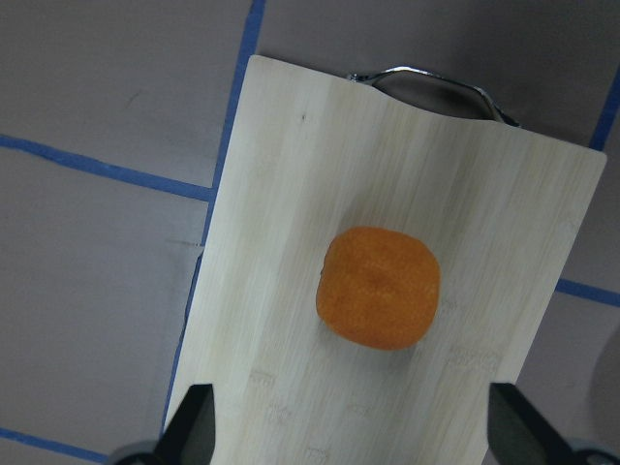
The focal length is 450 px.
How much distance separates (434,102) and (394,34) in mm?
48

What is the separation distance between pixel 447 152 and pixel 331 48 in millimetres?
97

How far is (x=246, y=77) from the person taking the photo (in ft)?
0.917

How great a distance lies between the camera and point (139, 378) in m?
0.335

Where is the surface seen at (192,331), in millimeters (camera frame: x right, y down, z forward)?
(-86, 71, 316)

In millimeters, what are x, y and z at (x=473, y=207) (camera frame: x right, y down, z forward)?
(104, -16, 292)

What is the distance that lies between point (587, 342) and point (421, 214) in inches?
6.12

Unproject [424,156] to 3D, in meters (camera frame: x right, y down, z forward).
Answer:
(0.071, -0.048, 0.286)

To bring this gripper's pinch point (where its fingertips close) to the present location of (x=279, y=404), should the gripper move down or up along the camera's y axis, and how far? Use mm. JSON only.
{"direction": "down", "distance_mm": 67}

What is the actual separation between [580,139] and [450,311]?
13.9 cm

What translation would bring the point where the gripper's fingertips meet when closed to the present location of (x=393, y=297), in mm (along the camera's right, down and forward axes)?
(30, -24, 75)

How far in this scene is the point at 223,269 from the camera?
30.6 centimetres

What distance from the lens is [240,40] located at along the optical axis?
0.280 meters

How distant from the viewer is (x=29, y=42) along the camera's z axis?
0.284 metres

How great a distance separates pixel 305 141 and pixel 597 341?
0.249 metres

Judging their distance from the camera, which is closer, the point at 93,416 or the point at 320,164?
the point at 320,164

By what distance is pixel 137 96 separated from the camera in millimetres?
289

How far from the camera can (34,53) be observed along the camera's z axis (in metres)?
0.285

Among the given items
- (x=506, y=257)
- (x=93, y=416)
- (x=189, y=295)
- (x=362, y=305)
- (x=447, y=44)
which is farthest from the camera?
(x=93, y=416)

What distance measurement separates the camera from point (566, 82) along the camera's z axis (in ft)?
0.917

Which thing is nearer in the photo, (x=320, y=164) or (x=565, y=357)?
(x=320, y=164)

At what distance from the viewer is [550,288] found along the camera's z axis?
303mm

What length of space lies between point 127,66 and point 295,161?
123 mm

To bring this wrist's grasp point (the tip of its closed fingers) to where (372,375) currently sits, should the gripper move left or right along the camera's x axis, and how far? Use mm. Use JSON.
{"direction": "right", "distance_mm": 30}

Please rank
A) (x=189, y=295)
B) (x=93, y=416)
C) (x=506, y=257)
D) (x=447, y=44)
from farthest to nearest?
(x=93, y=416), (x=189, y=295), (x=506, y=257), (x=447, y=44)

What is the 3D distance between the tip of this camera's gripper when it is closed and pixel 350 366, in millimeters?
163

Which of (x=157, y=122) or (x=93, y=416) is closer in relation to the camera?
(x=157, y=122)
